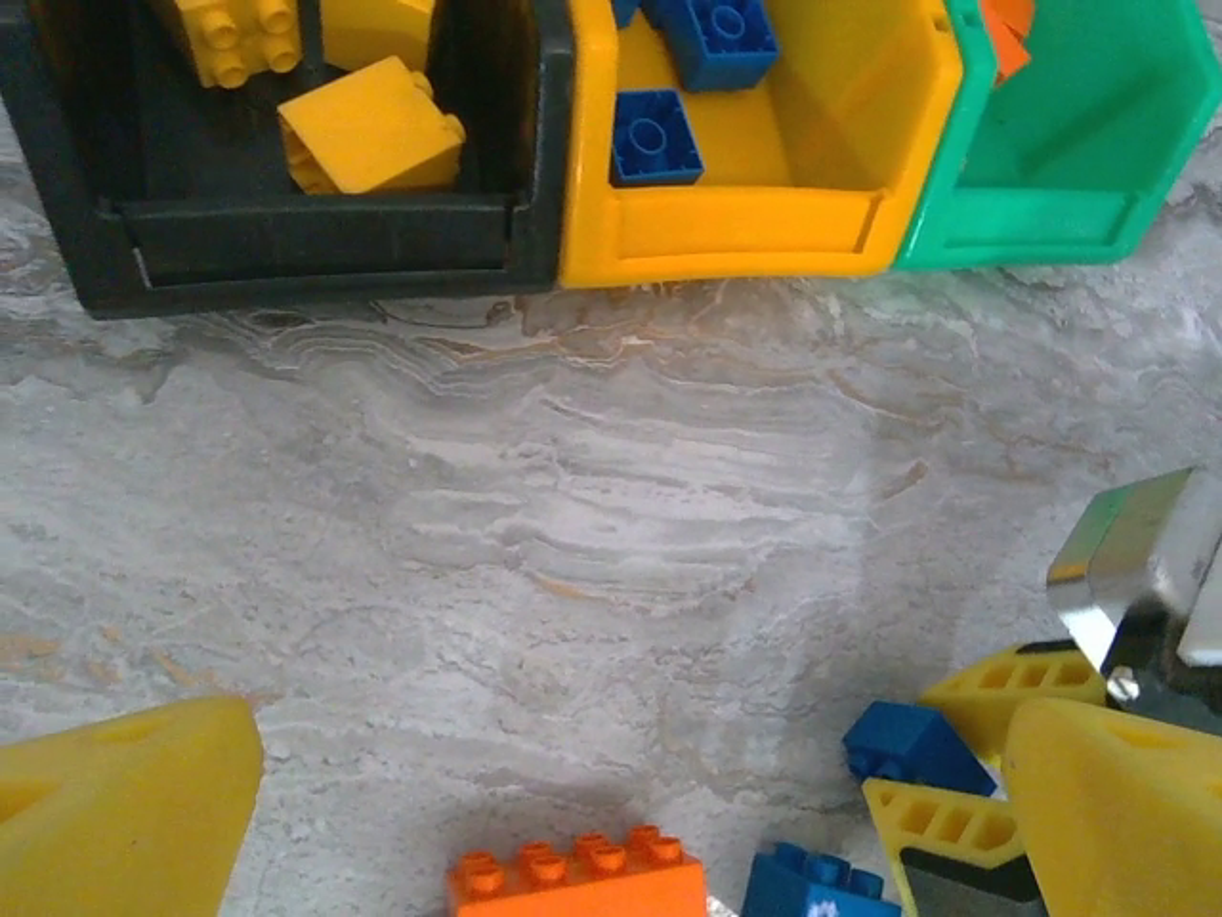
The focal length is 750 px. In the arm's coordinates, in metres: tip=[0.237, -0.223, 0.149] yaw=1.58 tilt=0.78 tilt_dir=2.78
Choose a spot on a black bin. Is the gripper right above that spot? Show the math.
Black bin: pixel (306, 258)
Spot straight below the gripper: (475, 699)
Gap right in the image ≈ -0.054 m
Gap up in the image ≈ 0.111 m
Image right, in the arm's axes = (cos(yaw), sin(yaw)) = (cos(1.58), sin(1.58)) = (-0.009, 1.000)
Image up, in the arm's axes = (-sin(yaw), cos(yaw)) = (-1.000, -0.009)
Move = gap right × image right + gap up × image up = -0.054 × (-0.009, 1.000) + 0.111 × (-1.000, -0.009) = (-0.111, -0.055) m
Target = tip + move = (0.237, -0.223) + (-0.111, -0.055) = (0.126, -0.278) m
Distance to move = √((-0.111)² + (-0.055)²) = 0.124 m
Lined up (within 0.02 m)? 0.124 ≥ 0.02, so no
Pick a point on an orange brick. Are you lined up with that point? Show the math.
Orange brick: pixel (575, 879)
Spot straight below the gripper: (475, 699)
Gap right in the image ≈ 0.024 m
Gap up in the image ≈ -0.043 m
Image right, in the arm's axes = (cos(yaw), sin(yaw)) = (cos(1.58), sin(1.58)) = (-0.009, 1.000)
Image up, in the arm's axes = (-sin(yaw), cos(yaw)) = (-1.000, -0.009)
Move = gap right × image right + gap up × image up = 0.024 × (-0.009, 1.000) + (-0.043) × (-1.000, -0.009) = (0.043, 0.024) m
Target = tip + move = (0.237, -0.223) + (0.043, 0.024) = (0.280, -0.199) m
Distance to move = √(0.043² + 0.024²) = 0.049 m
Lined up (within 0.02 m)? 0.049 ≥ 0.02, so no
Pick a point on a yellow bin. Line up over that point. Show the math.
Yellow bin: pixel (726, 239)
Spot straight below the gripper: (475, 699)
Gap right in the image ≈ 0.064 m
Gap up in the image ≈ 0.135 m
Image right, in the arm's axes = (cos(yaw), sin(yaw)) = (cos(1.58), sin(1.58)) = (-0.009, 1.000)
Image up, in the arm's axes = (-sin(yaw), cos(yaw)) = (-1.000, -0.009)
Move = gap right × image right + gap up × image up = 0.064 × (-0.009, 1.000) + 0.135 × (-1.000, -0.009) = (-0.136, 0.063) m
Target = tip + move = (0.237, -0.223) + (-0.136, 0.063) = (0.101, -0.160) m
Distance to move = √((-0.136)² + 0.063²) = 0.150 m
Lined up to begin with (within 0.02 m)? 0.150 ≥ 0.02, so no
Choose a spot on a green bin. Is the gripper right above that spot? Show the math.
Green bin: pixel (1032, 226)
Spot straight below the gripper: (475, 699)
Gap right in the image ≈ 0.189 m
Gap up in the image ≈ 0.164 m
Image right, in the arm's axes = (cos(yaw), sin(yaw)) = (cos(1.58), sin(1.58)) = (-0.009, 1.000)
Image up, in the arm's axes = (-sin(yaw), cos(yaw)) = (-1.000, -0.009)
Move = gap right × image right + gap up × image up = 0.189 × (-0.009, 1.000) + 0.164 × (-1.000, -0.009) = (-0.166, 0.188) m
Target = tip + move = (0.237, -0.223) + (-0.166, 0.188) = (0.071, -0.035) m
Distance to move = √((-0.166)² + 0.188²) = 0.251 m
Lined up (within 0.02 m)? 0.251 ≥ 0.02, so no
